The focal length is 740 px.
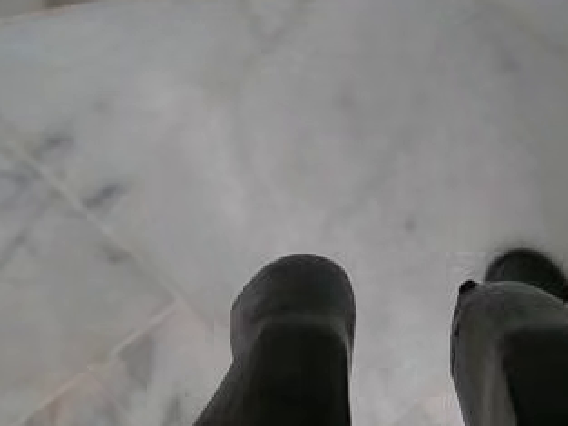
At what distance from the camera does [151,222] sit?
65.8 centimetres

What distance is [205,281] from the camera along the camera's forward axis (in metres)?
0.650

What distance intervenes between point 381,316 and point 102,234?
25.9cm

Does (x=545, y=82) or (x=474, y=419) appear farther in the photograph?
(x=545, y=82)

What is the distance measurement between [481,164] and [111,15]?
0.340 metres

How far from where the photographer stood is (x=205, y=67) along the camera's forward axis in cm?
63.3

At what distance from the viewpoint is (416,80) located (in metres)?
0.591

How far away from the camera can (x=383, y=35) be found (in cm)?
59.4

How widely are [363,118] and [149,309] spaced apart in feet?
0.834

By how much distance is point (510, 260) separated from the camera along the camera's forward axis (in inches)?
22.60

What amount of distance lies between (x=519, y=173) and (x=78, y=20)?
398mm

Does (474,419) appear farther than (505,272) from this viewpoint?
No

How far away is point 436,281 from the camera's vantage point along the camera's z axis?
1.972 feet

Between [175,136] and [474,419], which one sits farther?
[175,136]

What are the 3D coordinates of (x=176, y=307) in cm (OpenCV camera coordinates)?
(-9.4, 8.4, 65.9)

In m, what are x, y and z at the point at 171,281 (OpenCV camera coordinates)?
(-0.098, 0.062, 0.658)

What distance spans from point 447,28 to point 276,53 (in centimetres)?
14.1

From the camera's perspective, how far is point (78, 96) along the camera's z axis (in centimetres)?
66.4

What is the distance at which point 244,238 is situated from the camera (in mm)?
638

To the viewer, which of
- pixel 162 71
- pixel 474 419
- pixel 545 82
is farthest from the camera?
pixel 162 71

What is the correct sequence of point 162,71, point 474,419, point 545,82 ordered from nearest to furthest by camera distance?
1. point 474,419
2. point 545,82
3. point 162,71

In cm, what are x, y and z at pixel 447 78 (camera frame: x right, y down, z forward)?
(13.2, -10.7, 58.5)

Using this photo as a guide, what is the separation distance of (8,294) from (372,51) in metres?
0.403
